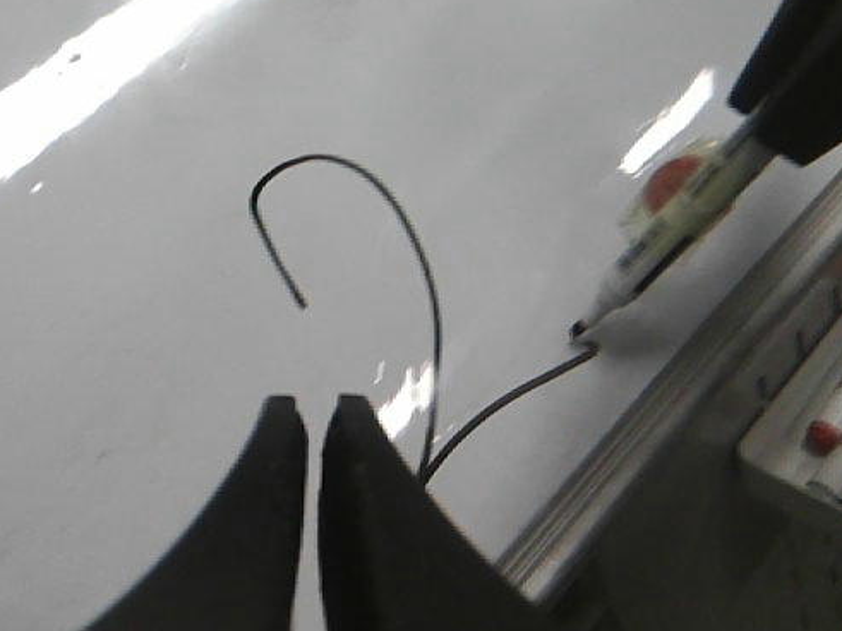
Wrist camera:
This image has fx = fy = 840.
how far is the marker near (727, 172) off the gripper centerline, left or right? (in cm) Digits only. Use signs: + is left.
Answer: -13.4
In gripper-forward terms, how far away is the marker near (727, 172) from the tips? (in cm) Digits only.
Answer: 15.9
